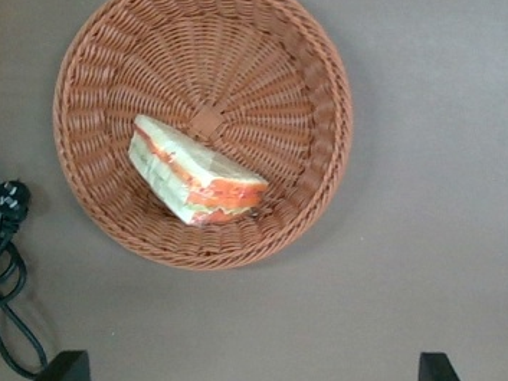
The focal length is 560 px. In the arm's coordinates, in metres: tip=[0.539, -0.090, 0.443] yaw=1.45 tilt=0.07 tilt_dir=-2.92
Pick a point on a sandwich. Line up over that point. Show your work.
Sandwich: at (196, 171)
Spot straight below the gripper: (295, 193)
Error right in the picture: about -0.083 m
Error up in the picture: about 0.030 m
Picture right, in the arm's axes = (cos(yaw), sin(yaw)) = (cos(1.45), sin(1.45)) = (0.121, 0.993)
Picture up, in the arm's axes = (-sin(yaw), cos(yaw)) = (-0.993, 0.121)
Move = error right * picture right + error up * picture up = -0.083 * (0.121, 0.993) + 0.030 * (-0.993, 0.121) = (-0.040, -0.079) m
Goal = tip + move = (0.539, -0.090) + (-0.040, -0.079) = (0.499, -0.169) m
Distance to move = sqrt((-0.040)^2 + (-0.079)^2) = 0.089 m
Lined up to begin with (within 0.02 m)? 0.089 >= 0.02, so no
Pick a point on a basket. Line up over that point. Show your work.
Basket: at (266, 46)
Spot straight below the gripper: (295, 193)
Error right in the picture: about -0.027 m
Error up in the picture: about 0.149 m
Picture right, in the arm's axes = (cos(yaw), sin(yaw)) = (cos(1.45), sin(1.45)) = (0.121, 0.993)
Picture up, in the arm's axes = (-sin(yaw), cos(yaw)) = (-0.993, 0.121)
Move = error right * picture right + error up * picture up = -0.027 * (0.121, 0.993) + 0.149 * (-0.993, 0.121) = (-0.151, -0.009) m
Goal = tip + move = (0.539, -0.090) + (-0.151, -0.009) = (0.388, -0.099) m
Distance to move = sqrt((-0.151)^2 + (-0.009)^2) = 0.151 m
Lined up to begin with (within 0.02 m)? 0.151 >= 0.02, so no
